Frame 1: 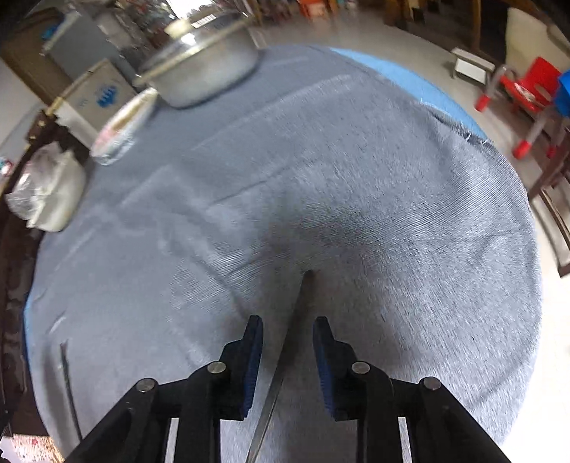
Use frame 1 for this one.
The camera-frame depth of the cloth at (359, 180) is 16.8 centimeters.
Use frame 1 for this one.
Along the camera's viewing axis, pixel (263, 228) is 17.2 centimeters out.
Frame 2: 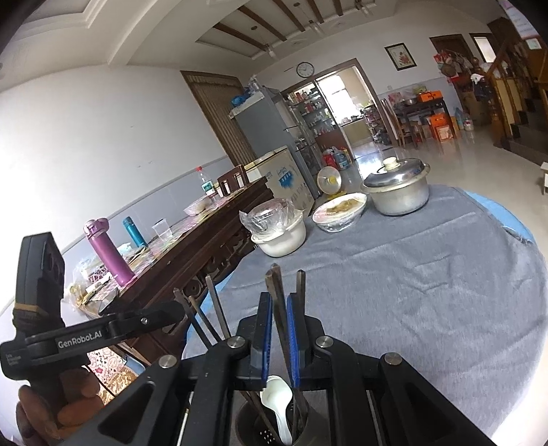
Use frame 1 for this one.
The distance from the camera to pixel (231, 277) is 16.2 centimeters.
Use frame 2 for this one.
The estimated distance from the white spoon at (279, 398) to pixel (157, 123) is 239.6 centimeters.
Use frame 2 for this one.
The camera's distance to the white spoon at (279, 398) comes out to 16.4 centimeters.
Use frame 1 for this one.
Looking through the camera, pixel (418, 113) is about 18.3 centimeters away.
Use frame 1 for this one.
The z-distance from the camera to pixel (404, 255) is 13.4 centimeters.
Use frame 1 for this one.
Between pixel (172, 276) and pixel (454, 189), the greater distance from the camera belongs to pixel (172, 276).
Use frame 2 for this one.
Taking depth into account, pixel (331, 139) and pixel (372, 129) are 101.9 centimeters apart.
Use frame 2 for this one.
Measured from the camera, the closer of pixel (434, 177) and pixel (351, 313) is pixel (351, 313).
